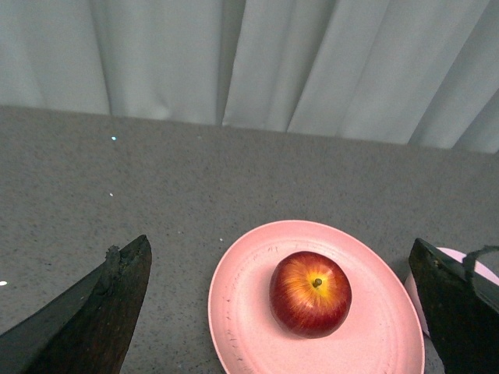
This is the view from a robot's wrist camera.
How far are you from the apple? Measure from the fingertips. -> about 19.8 centimetres
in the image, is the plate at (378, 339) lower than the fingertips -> yes
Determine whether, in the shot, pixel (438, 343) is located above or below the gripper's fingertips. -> below
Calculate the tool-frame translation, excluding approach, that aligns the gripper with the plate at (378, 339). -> right: 13.0 centimetres and down: 23.7 centimetres
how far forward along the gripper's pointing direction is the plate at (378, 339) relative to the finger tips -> about 12.9 centimetres
